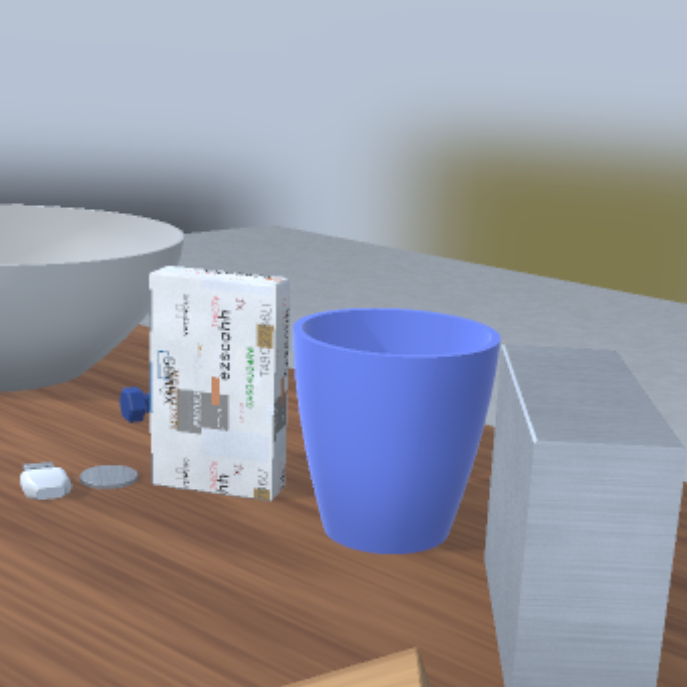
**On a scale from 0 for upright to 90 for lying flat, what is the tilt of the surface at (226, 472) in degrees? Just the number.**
0

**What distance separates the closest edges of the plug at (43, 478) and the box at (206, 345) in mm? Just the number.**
33

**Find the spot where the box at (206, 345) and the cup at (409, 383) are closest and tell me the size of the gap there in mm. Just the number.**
14

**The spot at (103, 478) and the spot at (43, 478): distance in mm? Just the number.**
28

